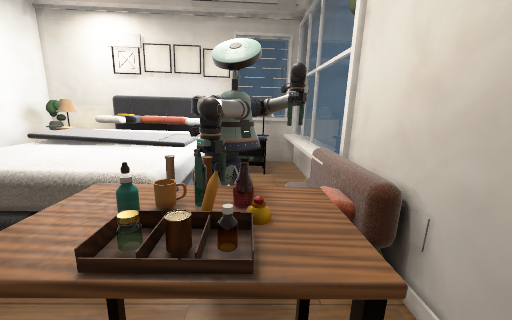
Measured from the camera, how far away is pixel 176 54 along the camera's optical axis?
176.84 inches

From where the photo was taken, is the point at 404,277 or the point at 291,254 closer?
the point at 291,254

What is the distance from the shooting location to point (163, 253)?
53.8cm

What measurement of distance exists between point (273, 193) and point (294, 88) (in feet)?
1.521

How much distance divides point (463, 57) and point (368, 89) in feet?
2.800

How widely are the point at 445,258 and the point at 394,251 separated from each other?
1.343 feet

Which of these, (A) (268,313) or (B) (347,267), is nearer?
(B) (347,267)

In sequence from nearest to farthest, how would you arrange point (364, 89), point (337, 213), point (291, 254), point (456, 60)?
point (291, 254) < point (337, 213) < point (456, 60) < point (364, 89)

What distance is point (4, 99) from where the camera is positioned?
3775mm

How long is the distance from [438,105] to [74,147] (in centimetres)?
306.7

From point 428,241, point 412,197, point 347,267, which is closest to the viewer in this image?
point 347,267

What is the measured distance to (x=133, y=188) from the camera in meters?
0.689

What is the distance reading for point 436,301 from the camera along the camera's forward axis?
3.885 ft

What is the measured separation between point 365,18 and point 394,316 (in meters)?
2.219

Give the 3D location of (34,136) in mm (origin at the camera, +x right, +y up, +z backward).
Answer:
(-2421, 257, -2516)

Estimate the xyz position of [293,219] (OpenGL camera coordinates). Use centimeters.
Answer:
(11.9, -18.9, -73.2)

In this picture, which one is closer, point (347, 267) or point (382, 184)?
point (347, 267)

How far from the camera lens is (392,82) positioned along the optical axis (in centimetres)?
159.4

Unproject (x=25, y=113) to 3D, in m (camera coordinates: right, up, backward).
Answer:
(-4.142, 0.836, -4.136)

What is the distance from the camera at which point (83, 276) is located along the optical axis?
18.20 inches

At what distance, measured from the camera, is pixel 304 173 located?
3.994 metres

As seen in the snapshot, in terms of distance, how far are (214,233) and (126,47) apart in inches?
200.69

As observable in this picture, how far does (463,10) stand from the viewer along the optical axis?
1.073m
